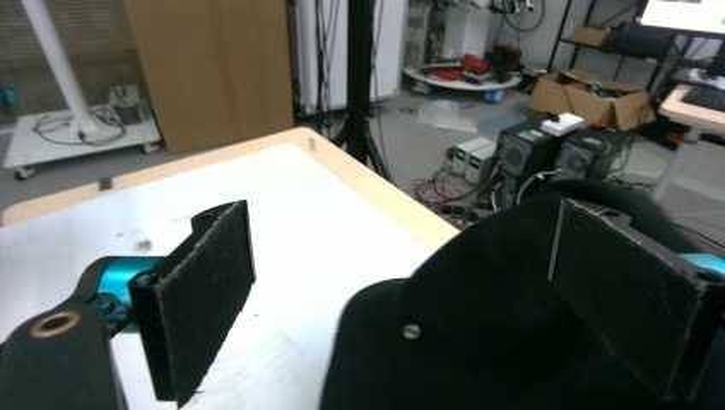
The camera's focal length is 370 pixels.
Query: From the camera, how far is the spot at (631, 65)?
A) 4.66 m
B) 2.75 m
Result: B
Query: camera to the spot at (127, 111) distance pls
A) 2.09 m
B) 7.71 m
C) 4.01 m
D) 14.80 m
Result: A
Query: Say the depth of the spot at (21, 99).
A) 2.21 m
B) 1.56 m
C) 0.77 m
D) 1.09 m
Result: A
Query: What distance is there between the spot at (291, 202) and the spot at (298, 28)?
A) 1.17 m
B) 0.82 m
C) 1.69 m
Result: C
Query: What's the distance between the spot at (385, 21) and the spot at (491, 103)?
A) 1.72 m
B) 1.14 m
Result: B
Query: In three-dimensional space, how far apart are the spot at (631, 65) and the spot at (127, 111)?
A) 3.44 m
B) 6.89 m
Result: A
